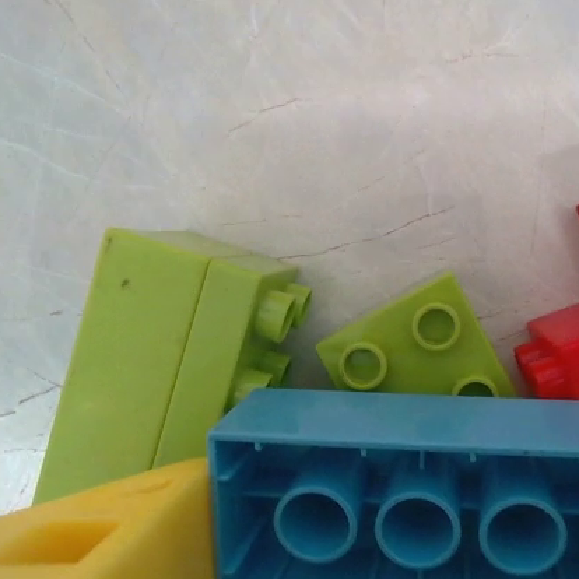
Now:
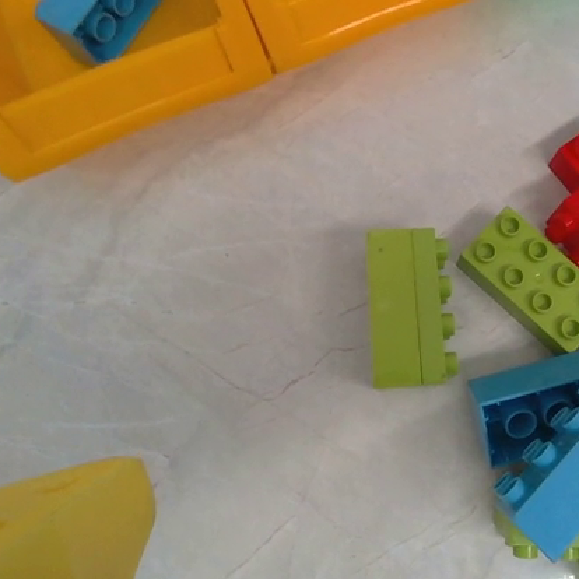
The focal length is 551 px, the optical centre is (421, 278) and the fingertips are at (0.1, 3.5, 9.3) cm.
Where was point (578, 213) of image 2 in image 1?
[573, 365]
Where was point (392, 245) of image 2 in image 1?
[151, 284]
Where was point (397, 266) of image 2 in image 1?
[148, 337]
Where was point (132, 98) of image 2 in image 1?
out of view
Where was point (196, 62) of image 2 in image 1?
out of view
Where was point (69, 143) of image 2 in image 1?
out of view
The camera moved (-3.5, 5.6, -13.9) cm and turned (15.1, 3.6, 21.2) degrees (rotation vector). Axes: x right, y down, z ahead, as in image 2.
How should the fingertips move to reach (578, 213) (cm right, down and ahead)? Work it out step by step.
Same point in image 1: (573, 365)
Lens distortion: small
Corrected for the turn = (573, 365) rotated by (-15.1, -3.6, -21.2) degrees = (595, 458)
Shift in y = 458 - 213 = 245 px
Pixels from centre = 458 - 278 = 180 px
Depth = (focal length · move down - pixels from centre · move ahead) / shift = (551 · 5.6 - 180 · (-13.9)) / 245 = (3085.6 - (-2502)) / 245 = 5587.6 / 245 = 22.8 cm
Right of the camera = (x - centre x) · depth / focal length = (578 - 421) · 22.8 / 551 = 6.5 cm
Down from the camera = (y - centre y) · depth / focal length = (213 - 278) · 22.8 / 551 = -2.7 cm
From the fingertips = (right, down, depth) - fingertips = (6.5, -2.7, 22.8) - (0.1, 3.5, 9.3) = (6.4, -6.2, 13.5) cm
If I closed now, would that point be between the fingertips? no
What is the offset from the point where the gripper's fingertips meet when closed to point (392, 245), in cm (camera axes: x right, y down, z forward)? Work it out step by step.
Same point in image 1: (151, 284)
Lens distortion: small
Corrected for the turn = (151, 284) rotated by (-15.1, -3.6, -21.2) degrees = (139, 549)
Shift in y = 549 - 245 = 304 px
Pixels from centre = 549 - 278 = 271 px
Depth = (focal length · move down - pixels from centre · move ahead) / shift = (551 · 5.6 - 271 · (-13.9)) / 304 = (3085.6 - (-3766.9)) / 304 = 6852.5 / 304 = 22.5 cm
Right of the camera = (x - centre x) · depth / focal length = (392 - 421) · 22.5 / 551 = -1.2 cm
Down from the camera = (y - centre y) · depth / focal length = (245 - 278) · 22.5 / 551 = -1.3 cm
From the fingertips = (right, down, depth) - fingertips = (-1.2, -1.3, 22.5) - (0.1, 3.5, 9.3) = (-1.3, -4.8, 13.2) cm
If I closed now, would that point be between the fingertips? no
